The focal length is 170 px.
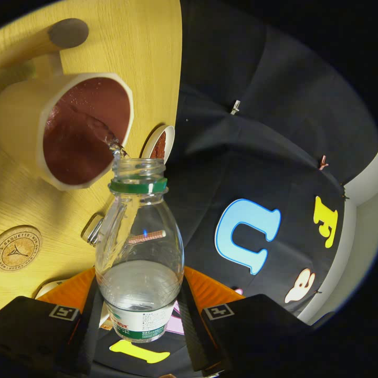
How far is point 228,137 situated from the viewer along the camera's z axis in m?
0.928

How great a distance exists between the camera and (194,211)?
0.686 meters

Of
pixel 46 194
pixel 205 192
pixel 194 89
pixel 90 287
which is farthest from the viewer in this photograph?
pixel 194 89

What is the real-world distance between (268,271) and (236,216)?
1.102 ft

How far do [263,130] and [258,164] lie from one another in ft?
0.887

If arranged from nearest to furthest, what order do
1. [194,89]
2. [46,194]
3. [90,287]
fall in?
[90,287] → [46,194] → [194,89]

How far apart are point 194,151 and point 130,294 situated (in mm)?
838

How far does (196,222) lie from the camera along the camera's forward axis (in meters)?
0.664

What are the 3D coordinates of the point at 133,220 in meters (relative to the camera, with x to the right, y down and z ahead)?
(-0.030, 0.020, 0.088)

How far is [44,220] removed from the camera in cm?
21.3

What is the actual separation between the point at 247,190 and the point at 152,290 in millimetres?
754

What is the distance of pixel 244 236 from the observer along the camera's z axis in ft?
2.203

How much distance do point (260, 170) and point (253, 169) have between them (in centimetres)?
4.4

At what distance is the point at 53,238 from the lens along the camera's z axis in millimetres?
251

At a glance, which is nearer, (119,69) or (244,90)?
(119,69)

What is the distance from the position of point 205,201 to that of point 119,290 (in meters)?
0.644

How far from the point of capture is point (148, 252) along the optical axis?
88 millimetres

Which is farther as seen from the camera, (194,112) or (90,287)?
(194,112)

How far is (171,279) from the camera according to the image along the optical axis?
0.302 feet

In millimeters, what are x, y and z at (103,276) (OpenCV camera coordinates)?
(-50, 64, 85)

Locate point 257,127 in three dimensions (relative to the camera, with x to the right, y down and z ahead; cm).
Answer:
(44.3, -42.0, 93.5)

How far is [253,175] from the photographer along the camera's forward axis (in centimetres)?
83.1
